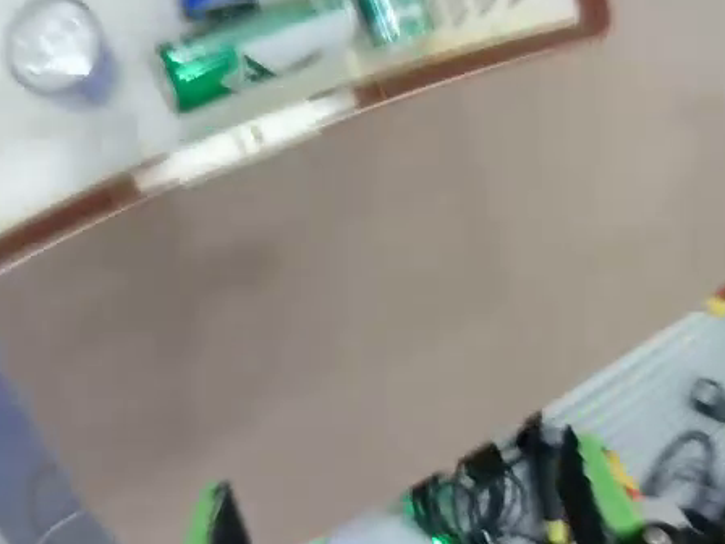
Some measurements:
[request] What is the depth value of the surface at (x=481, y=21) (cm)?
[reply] 35.4 cm
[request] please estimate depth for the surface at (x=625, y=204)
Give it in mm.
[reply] 543 mm
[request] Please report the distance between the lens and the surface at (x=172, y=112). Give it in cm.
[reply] 39.2 cm
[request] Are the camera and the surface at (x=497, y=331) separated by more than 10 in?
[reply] yes
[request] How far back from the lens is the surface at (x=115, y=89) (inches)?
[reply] 14.8 in
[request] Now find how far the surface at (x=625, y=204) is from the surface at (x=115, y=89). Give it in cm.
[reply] 46.9 cm
